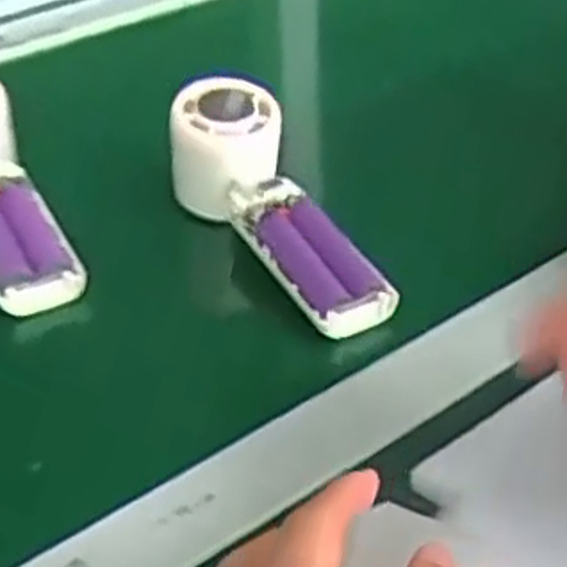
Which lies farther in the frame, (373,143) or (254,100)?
(373,143)

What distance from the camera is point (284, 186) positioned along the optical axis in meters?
0.53

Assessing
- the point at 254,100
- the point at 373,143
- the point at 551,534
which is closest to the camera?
the point at 551,534

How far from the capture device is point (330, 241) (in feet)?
1.63

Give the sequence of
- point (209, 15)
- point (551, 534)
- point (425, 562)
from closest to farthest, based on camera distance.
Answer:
point (425, 562)
point (551, 534)
point (209, 15)

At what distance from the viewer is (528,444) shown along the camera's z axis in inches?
15.52

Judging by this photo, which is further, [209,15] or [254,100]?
[209,15]

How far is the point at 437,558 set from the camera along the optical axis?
0.999 ft

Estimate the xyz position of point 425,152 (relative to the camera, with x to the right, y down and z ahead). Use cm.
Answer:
(13.7, -12.5, 99.2)

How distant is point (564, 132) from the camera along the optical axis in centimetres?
101.6

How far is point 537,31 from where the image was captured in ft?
3.17

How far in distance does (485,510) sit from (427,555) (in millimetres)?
72

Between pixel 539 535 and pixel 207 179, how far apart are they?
0.850ft

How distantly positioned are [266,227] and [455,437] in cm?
15.4

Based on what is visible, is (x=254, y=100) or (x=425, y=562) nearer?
(x=425, y=562)

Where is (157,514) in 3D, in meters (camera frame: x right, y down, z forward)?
(-0.048, 0.088, 0.387)

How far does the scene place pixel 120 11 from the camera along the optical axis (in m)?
0.78

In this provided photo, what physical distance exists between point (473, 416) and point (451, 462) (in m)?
0.03

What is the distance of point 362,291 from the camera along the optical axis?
1.579 feet

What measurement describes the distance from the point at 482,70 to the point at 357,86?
12.2 centimetres

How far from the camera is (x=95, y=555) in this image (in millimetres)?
374

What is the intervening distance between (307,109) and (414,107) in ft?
0.34

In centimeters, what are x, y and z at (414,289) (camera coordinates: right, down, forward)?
(13.9, 0.7, 108.3)
